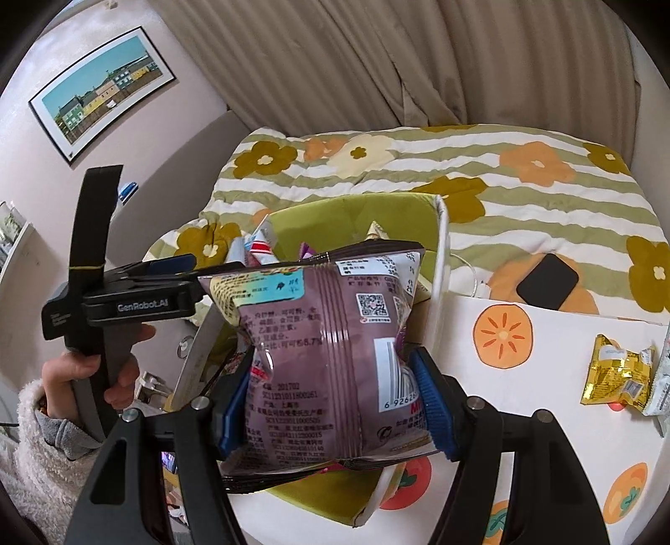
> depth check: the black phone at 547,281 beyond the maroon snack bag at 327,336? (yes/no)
Yes
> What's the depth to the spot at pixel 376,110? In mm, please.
The depth is 1062 mm.
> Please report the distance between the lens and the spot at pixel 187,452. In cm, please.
Depth: 4.9 cm.
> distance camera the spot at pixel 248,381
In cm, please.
The depth is 8.7 cm.
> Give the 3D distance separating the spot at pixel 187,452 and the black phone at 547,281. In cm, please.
Best guess: 63.8 cm.
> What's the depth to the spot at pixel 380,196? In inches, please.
About 11.1 in from the camera.
